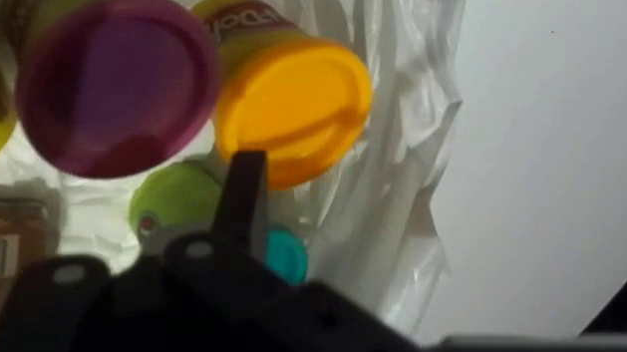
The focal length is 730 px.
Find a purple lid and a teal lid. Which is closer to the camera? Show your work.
Purple lid: pixel (120, 69), depth ≈ 18.2 cm
Teal lid: pixel (292, 258), depth ≈ 25.8 cm
Comparison: 18.2 < 25.8
Closer: purple lid
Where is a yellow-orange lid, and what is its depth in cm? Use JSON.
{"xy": [292, 109], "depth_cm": 21.0}
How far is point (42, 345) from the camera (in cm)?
9.2
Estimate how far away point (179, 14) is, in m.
0.18
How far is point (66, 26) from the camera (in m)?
0.17
